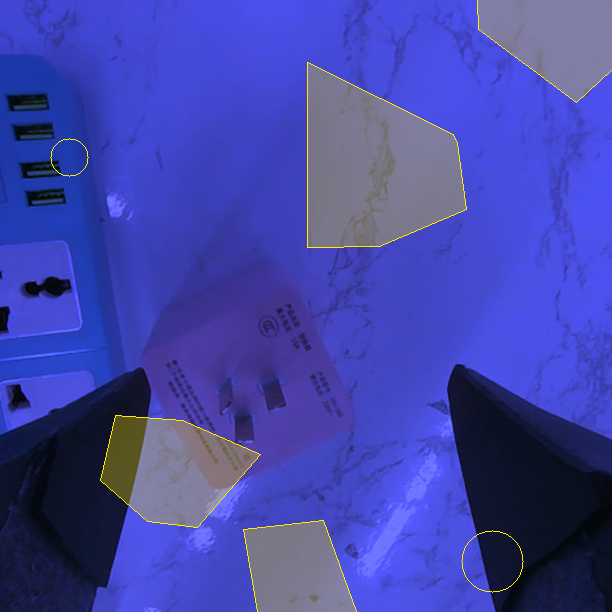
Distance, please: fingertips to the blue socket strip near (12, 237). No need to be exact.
12 cm
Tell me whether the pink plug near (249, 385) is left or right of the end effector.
Left
